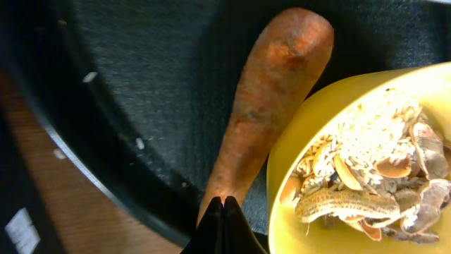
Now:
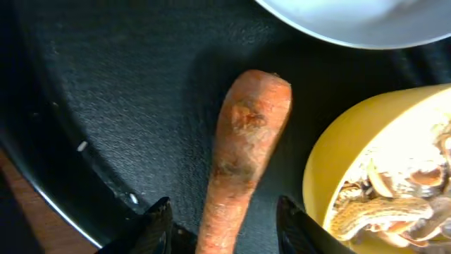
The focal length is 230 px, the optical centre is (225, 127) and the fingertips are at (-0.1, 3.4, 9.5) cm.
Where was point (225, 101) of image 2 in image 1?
[258, 42]
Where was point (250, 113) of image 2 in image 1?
[289, 53]
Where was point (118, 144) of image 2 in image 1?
[129, 80]
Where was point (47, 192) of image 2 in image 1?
[51, 124]
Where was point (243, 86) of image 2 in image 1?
[283, 23]
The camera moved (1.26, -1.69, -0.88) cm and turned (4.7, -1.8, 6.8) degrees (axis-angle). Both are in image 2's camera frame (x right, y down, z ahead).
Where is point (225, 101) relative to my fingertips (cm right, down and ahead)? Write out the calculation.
In image 1: (258, 42)
Lens distortion: small
With the camera's turn undone = (258, 42) rotated by (-4.7, 1.8, -6.8) degrees = (255, 59)
Shift in y = 59 - 101 = -42 px
Pixels from centre = 59 - 127 = -68 px
Depth = (focal length × move down - pixels from centre × move ahead) / shift = (230 × (-1.69) - (-68) × (-0.88)) / (-42) = (-388.7 - 59.84) / (-42) = -448.54 / (-42) = 10.7 cm
Right of the camera = (x - centre x) × depth / focal length = (225 - 225) × 10.7 / 230 = 0.0 cm
Down from the camera = (y - centre y) × depth / focal length = (101 - 127) × 10.7 / 230 = -1.2 cm
From the fingertips = (right, down, depth) - fingertips = (0.0, -1.2, 10.7) - (-0.1, 3.4, 9.5) = (0.1, -4.6, 1.2) cm
If I closed now, would that point be between the fingertips? no
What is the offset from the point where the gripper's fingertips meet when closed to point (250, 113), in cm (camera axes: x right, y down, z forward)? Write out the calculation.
In image 1: (289, 53)
Lens distortion: small
With the camera's turn undone = (289, 53) rotated by (-4.7, 1.8, -6.8) degrees = (287, 65)
Shift in y = 65 - 113 = -48 px
Pixels from centre = 65 - 127 = -62 px
Depth = (focal length × move down - pixels from centre × move ahead) / shift = (230 × (-1.69) - (-62) × (-0.88)) / (-48) = (-388.7 - 54.56) / (-48) = -443.26 / (-48) = 9.2 cm
Right of the camera = (x - centre x) × depth / focal length = (250 - 225) × 9.2 / 230 = 1.0 cm
Down from the camera = (y - centre y) × depth / focal length = (113 - 127) × 9.2 / 230 = -0.6 cm
From the fingertips = (right, down, depth) - fingertips = (1.0, -0.6, 9.2) - (-0.1, 3.4, 9.5) = (1.1, -4.0, -0.3) cm
If I closed now, would that point be between the fingertips? no
